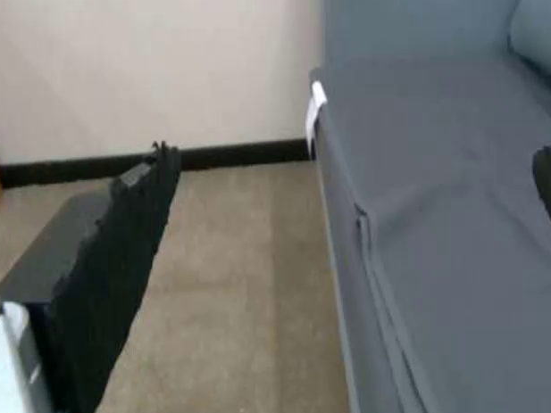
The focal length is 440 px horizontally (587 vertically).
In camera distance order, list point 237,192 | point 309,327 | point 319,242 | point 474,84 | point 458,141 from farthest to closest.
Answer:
point 237,192 → point 319,242 → point 309,327 → point 474,84 → point 458,141

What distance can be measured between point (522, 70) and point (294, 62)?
543mm

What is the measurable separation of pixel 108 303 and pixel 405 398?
0.285m

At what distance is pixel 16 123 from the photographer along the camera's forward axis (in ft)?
3.754

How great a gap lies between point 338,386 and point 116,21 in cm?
79.6

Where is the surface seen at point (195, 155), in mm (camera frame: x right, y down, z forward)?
(-211, -105, 1191)

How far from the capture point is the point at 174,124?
1156 millimetres

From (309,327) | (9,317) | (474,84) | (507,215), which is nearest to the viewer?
(9,317)

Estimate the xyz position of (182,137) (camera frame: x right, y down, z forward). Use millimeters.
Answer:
(-242, -140, 1176)

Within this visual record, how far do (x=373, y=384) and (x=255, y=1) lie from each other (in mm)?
836

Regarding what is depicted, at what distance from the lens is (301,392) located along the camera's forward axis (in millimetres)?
739

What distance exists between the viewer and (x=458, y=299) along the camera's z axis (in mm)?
387

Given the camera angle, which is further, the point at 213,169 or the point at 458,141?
the point at 213,169

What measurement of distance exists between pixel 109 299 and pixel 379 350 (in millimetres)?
311

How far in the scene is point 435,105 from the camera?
67.4 cm

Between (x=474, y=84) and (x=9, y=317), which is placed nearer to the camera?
(x=9, y=317)

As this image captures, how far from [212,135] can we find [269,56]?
225 mm

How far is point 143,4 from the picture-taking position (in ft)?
3.372

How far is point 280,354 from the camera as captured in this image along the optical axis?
2.607ft

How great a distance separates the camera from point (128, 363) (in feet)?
2.654

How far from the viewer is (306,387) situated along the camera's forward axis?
0.743 metres

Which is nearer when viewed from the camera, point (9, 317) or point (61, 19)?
point (9, 317)

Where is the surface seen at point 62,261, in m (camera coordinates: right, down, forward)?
(-0.039, 0.008, 0.086)
